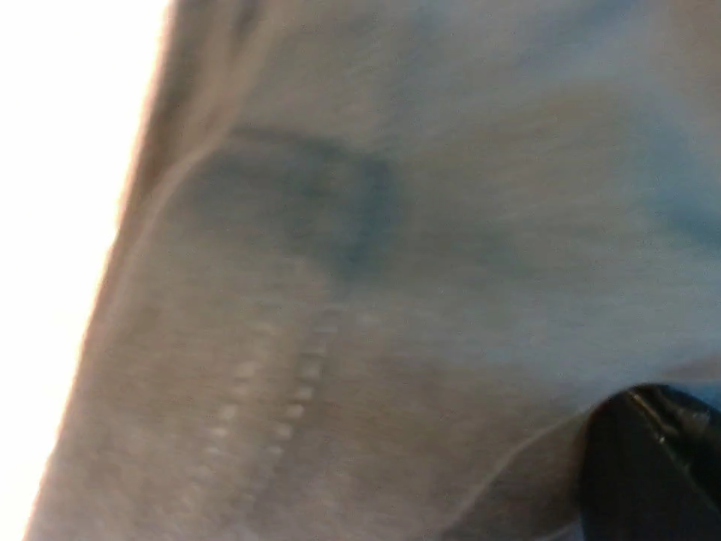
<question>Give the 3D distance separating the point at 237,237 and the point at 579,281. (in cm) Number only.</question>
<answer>5.4</answer>
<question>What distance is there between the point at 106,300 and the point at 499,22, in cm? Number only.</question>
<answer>7.5</answer>
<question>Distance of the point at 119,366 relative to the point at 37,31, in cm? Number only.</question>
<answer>5.0</answer>
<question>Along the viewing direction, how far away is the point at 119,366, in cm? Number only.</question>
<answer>10.9</answer>
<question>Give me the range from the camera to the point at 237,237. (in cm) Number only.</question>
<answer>10.6</answer>
